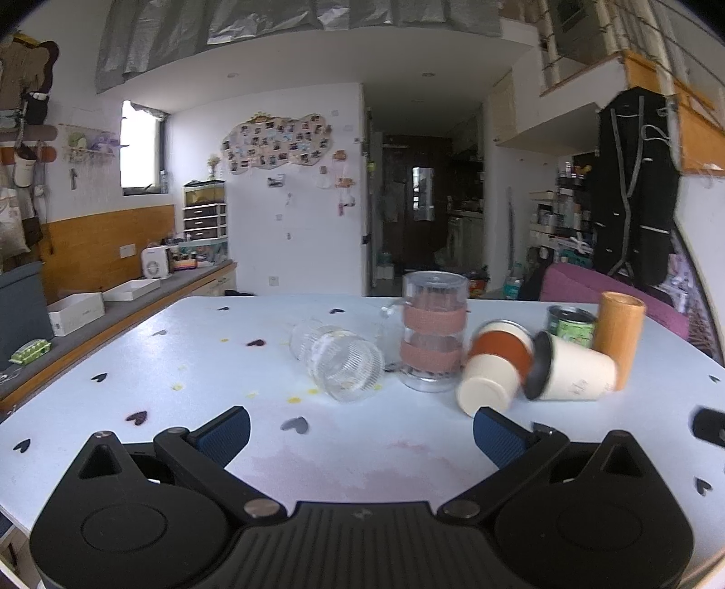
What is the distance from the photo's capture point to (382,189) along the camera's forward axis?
4.110 metres

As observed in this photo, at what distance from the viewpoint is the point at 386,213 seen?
424.5 centimetres

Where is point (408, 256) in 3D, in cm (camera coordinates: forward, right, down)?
(453.0, 62.7, -101.0)

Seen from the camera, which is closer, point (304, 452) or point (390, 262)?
point (304, 452)

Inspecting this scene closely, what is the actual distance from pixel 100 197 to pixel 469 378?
2.438 m

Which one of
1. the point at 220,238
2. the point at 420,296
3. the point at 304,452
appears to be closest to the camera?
the point at 304,452

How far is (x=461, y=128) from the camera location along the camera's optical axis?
3342mm

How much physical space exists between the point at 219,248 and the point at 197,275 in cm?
50.0

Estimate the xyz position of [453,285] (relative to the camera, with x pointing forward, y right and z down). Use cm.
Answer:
(35.1, 9.8, -4.8)

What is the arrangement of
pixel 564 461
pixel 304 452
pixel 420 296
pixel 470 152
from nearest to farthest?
pixel 564 461, pixel 304 452, pixel 420 296, pixel 470 152

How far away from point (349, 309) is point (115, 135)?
7.686ft

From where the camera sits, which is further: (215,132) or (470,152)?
(470,152)

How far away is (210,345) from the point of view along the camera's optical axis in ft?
1.699

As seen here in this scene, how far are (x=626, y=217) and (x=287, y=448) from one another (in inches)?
45.84

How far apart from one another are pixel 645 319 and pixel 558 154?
1.949 metres

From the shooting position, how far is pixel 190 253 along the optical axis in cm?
235.4

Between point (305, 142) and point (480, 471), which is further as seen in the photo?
point (305, 142)

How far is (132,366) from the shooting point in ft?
1.431

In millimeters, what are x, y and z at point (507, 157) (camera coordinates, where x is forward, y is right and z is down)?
(2154, 1104, -1314)

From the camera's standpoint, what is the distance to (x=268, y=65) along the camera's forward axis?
1675 mm

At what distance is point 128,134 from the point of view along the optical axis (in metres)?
1.814

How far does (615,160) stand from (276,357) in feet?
4.004

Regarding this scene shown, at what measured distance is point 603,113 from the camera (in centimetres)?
79.9
